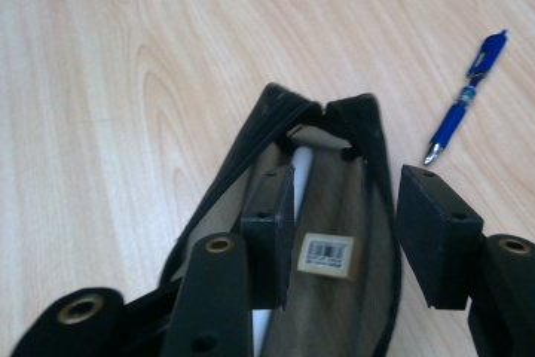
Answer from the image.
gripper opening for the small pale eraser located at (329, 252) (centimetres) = 2.1
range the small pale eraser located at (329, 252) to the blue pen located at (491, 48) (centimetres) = 21.1
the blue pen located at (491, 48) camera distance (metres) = 0.257
